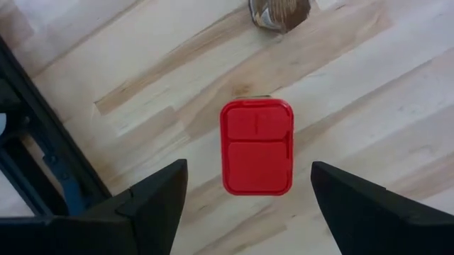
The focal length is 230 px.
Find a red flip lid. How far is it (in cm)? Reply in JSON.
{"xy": [256, 117], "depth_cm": 15.3}
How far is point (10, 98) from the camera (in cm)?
21.3
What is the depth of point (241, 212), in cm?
27.0
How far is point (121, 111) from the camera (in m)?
0.244
